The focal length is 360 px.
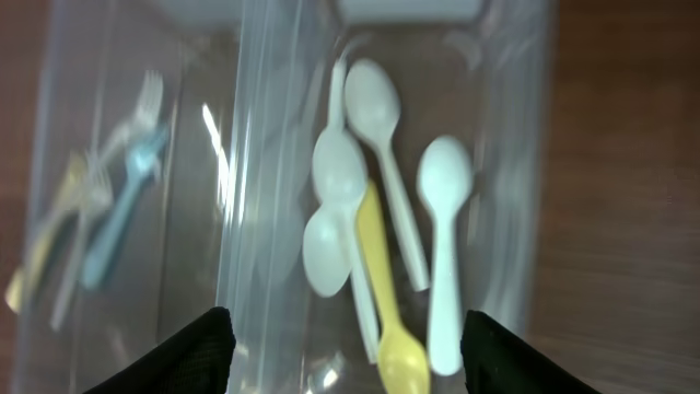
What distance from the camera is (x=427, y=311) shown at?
0.247 metres

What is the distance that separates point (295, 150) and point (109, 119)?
180 millimetres

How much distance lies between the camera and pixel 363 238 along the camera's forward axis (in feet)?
0.797

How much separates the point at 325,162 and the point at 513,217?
0.436 ft

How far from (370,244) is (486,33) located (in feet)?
0.555

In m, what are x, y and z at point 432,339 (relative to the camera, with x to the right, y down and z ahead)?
(0.057, 0.096, 0.235)

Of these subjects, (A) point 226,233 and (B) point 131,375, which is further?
(A) point 226,233

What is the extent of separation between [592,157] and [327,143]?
0.176 metres

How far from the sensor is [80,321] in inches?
12.15

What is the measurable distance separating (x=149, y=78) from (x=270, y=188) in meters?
0.152

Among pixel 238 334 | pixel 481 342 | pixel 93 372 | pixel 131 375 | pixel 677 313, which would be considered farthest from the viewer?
pixel 93 372

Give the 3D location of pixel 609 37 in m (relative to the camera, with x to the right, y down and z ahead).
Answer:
(0.174, -0.105, 0.233)

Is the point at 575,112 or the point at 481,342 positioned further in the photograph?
the point at 575,112

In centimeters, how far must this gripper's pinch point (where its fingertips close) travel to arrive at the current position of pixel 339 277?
15.3

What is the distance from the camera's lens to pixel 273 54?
0.926 ft

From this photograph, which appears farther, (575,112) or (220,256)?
(220,256)

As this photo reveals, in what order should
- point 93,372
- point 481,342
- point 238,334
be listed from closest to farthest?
point 481,342
point 238,334
point 93,372

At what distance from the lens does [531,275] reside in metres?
0.235

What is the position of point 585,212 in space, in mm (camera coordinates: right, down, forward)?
(156, 11, 230)

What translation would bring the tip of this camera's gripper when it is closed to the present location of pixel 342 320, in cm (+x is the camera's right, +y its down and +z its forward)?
(-0.3, 5.6, 16.4)

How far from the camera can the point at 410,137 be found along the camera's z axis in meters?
0.256

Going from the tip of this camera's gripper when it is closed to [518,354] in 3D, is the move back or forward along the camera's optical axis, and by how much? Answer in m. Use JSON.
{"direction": "back", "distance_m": 0.026}

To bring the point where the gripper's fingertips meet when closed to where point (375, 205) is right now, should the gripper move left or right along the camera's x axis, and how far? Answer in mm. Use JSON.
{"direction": "right", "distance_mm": 20}

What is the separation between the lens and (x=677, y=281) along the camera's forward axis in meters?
0.217

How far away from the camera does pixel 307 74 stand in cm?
27.4

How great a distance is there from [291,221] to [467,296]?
5.41 inches

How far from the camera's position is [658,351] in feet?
0.714
